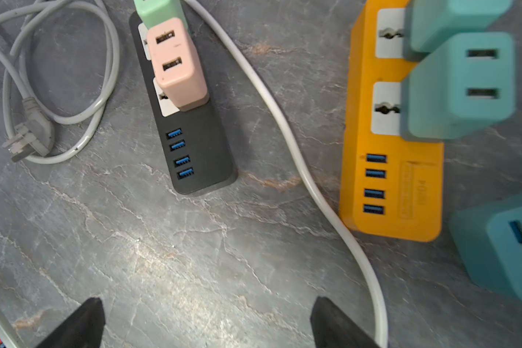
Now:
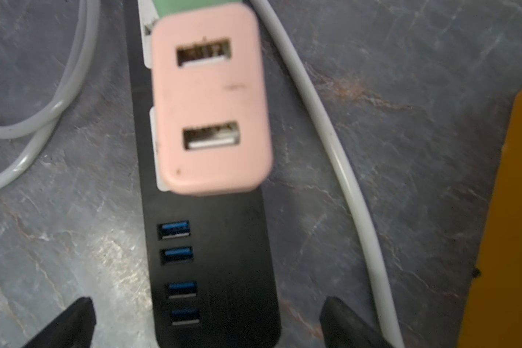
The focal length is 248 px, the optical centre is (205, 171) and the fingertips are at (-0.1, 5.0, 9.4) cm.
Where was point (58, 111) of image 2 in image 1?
[105, 99]
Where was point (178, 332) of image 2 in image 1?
[183, 181]
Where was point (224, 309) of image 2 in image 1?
[204, 163]
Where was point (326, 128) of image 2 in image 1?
[249, 69]
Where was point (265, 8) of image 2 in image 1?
[207, 16]
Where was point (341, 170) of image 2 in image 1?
[261, 90]
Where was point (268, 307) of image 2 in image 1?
[225, 153]
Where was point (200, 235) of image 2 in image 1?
[187, 132]
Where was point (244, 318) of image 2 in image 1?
[214, 162]
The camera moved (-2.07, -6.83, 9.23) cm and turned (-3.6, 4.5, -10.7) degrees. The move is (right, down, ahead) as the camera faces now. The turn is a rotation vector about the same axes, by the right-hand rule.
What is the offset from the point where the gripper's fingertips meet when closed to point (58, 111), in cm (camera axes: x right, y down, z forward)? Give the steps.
Match in image 1: (105, 99)
Lens distortion: small
Corrected for the turn = (105, 99) rotated by (3.6, -4.5, 10.7) degrees = (97, 59)
Disparity in y = 59 − 111 = -52 px
Pixels from centre = 59 − 171 = -112 px
Depth = (focal length × move down − pixels from centre × move ahead) / disparity = (248 × (-6.83) − (-112) × 9.23) / (-52) = (-1693.84 − (-1033.76)) / (-52) = -660.08 / (-52) = 12.7 cm
Right of the camera ≈ -7.6 cm
Down from the camera ≈ -2.9 cm
Offset = (right, down, depth) − fingertips = (-7.6, -2.9, 12.7) − (-0.1, 5.0, 9.4) = (-7.5, -7.9, 3.3) cm
Between the fingers? no
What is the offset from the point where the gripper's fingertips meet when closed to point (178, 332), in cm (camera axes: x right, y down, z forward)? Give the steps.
Match in image 1: (183, 181)
Lens distortion: small
Corrected for the turn = (183, 181) rotated by (3.6, -4.5, 10.7) degrees = (163, 159)
Disparity in y = 159 − 332 = -173 px
Pixels from centre = 159 − 171 = -12 px
Depth = (focal length × move down − pixels from centre × move ahead) / disparity = (248 × (-6.83) − (-12) × 9.23) / (-173) = (-1693.84 − (-110.76)) / (-173) = -1583.08 / (-173) = 9.2 cm
Right of the camera ≈ -1.0 cm
Down from the camera ≈ 5.6 cm
Offset = (right, down, depth) − fingertips = (-1.0, 5.6, 9.2) − (-0.1, 5.0, 9.4) = (-0.9, 0.6, -0.2) cm
Between the fingers? yes
